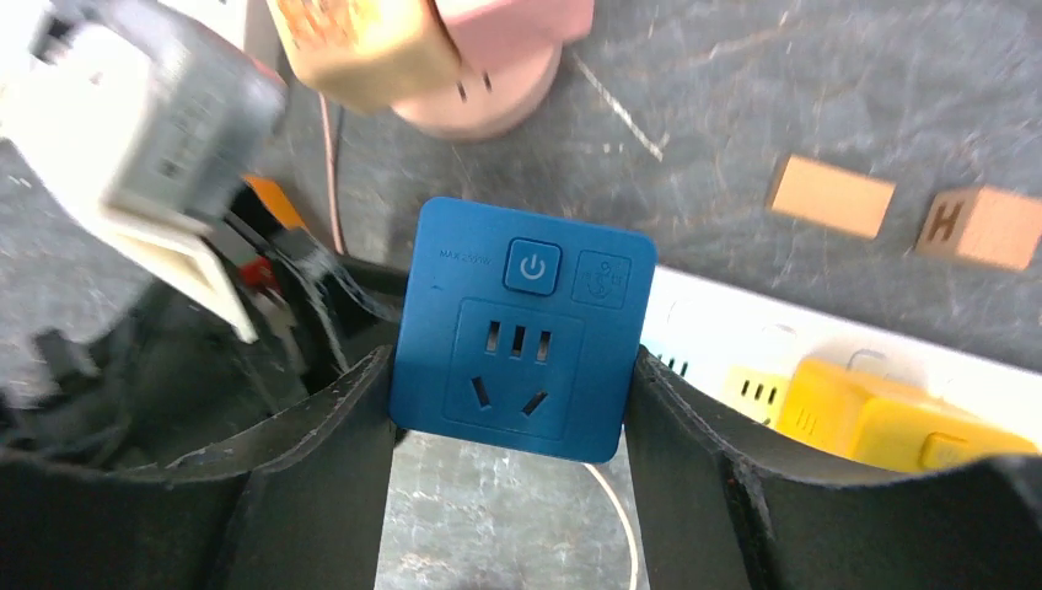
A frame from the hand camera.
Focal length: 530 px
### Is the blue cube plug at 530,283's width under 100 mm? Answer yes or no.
Yes

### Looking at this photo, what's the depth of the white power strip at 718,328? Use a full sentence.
The camera sees the white power strip at 718,328 at a depth of 244 mm.

